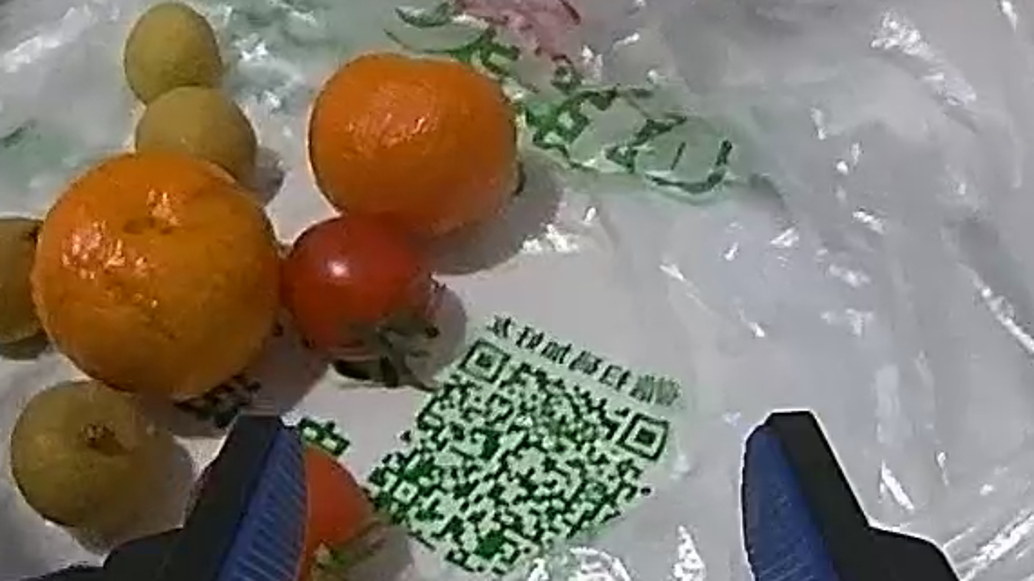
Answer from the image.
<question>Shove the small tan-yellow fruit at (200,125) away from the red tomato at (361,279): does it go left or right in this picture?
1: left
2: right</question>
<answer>1</answer>
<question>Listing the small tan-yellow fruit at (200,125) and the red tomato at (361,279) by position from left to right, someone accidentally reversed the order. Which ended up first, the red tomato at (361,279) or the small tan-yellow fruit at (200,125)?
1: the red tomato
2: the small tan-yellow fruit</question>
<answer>1</answer>
